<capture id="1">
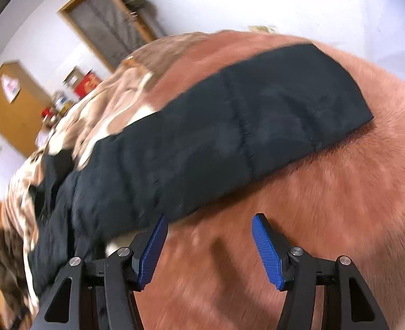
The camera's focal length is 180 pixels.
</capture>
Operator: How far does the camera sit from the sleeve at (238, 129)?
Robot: 0.133 m
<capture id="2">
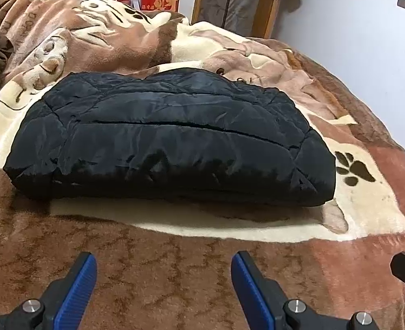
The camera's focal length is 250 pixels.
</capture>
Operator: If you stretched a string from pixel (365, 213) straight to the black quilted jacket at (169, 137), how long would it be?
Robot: 0.421 m
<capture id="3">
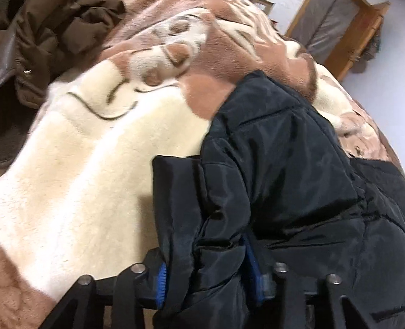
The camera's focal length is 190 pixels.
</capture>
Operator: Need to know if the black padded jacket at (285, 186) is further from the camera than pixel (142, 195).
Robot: nope
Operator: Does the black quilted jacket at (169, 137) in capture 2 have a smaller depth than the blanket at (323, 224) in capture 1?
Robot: nope
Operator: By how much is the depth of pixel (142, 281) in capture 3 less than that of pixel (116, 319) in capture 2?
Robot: 0.133 m
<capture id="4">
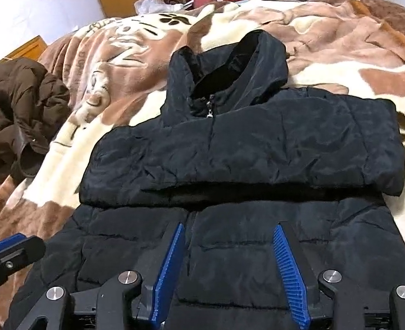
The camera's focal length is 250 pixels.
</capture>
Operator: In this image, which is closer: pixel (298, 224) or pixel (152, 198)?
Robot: pixel (298, 224)
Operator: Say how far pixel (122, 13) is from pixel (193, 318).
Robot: 2.635 m
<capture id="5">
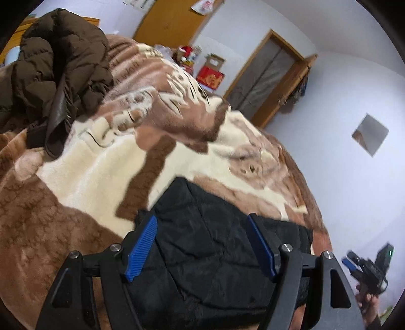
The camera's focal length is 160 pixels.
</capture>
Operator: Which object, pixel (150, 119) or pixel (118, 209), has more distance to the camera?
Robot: pixel (150, 119)
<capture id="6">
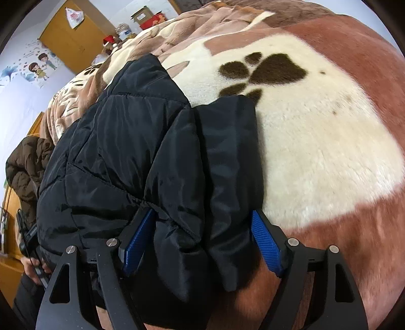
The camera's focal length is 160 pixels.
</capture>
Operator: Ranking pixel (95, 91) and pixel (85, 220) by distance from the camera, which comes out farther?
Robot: pixel (95, 91)
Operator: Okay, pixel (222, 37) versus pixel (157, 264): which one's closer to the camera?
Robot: pixel (157, 264)
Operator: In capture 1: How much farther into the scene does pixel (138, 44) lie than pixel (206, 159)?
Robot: 2.137 m
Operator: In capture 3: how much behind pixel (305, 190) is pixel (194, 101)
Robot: 0.137 m
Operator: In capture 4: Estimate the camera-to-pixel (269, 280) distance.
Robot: 0.207 m
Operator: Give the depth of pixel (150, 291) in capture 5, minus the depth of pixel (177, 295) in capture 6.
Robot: 0.109 m
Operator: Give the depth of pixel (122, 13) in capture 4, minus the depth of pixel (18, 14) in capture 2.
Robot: 1.559 m
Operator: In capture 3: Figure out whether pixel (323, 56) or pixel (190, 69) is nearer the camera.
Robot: pixel (190, 69)
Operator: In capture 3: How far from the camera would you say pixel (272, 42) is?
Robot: 0.367 m
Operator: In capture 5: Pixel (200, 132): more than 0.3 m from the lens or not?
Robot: yep
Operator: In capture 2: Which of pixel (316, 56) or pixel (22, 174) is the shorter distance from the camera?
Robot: pixel (22, 174)
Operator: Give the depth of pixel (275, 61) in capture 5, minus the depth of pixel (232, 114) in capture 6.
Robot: 2.019 m
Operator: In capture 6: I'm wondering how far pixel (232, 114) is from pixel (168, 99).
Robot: 0.053 m
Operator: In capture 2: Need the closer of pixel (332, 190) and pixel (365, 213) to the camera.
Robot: pixel (332, 190)
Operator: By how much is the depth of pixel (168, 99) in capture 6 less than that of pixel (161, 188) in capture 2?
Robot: 0.181 m
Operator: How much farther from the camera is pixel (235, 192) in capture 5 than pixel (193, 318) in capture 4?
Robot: 0.317 m
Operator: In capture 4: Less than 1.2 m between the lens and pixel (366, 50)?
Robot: yep
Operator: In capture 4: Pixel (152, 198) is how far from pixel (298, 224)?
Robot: 0.196 m
